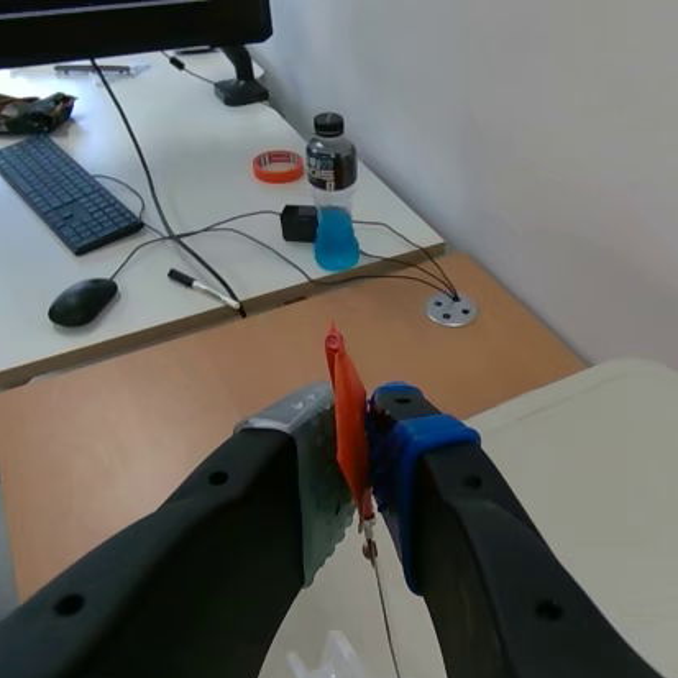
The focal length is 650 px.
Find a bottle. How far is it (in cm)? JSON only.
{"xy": [330, 151], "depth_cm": 84.4}
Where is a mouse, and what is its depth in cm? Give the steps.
Position in the image: (79, 304)
Opposite edges: (59, 324), (105, 279)
Apparent size = √((105 - 59)² + (324 - 279)²) = 64 px
Real size ≈ 9.1 cm
Depth = focal length · real size / apparent size = 650 · 9.1 / 64 = 92.4 cm
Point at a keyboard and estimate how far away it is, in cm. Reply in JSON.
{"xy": [61, 192], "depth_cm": 106.3}
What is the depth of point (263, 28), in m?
1.171
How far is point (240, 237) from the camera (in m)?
1.020
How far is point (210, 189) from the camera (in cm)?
111.8
